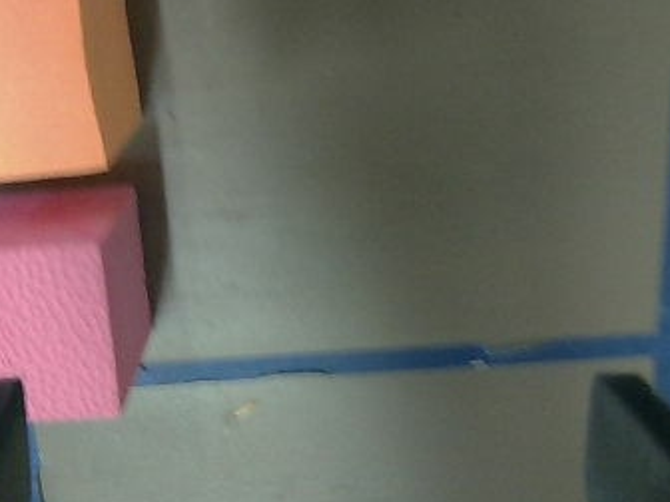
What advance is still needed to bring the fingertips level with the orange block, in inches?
approximately 4.0 in
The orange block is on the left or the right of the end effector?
left
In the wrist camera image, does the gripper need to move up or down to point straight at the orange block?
up
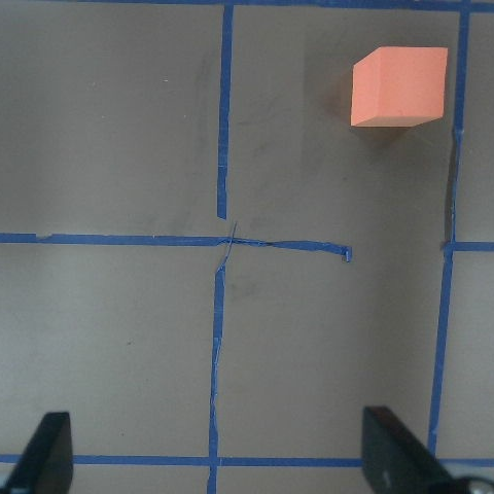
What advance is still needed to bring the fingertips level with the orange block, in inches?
approximately 11.1 in
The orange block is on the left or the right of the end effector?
right
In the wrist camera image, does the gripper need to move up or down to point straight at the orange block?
up
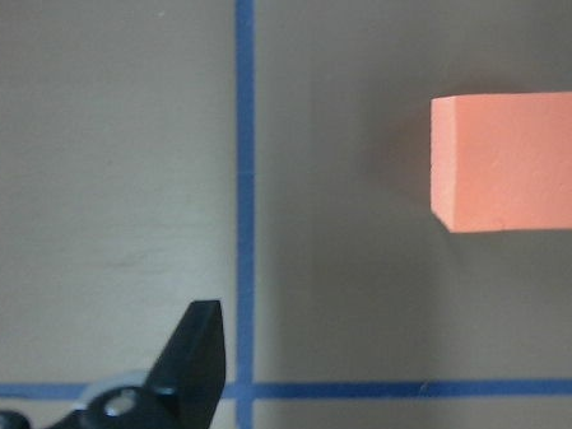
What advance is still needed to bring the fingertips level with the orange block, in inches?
approximately 4.4 in
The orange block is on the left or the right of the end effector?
right
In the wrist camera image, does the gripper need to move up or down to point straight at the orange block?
up
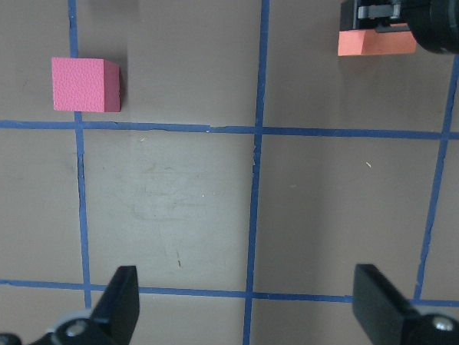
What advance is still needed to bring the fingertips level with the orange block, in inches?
approximately 10.8 in
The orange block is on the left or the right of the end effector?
right
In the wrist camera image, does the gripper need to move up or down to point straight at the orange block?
up
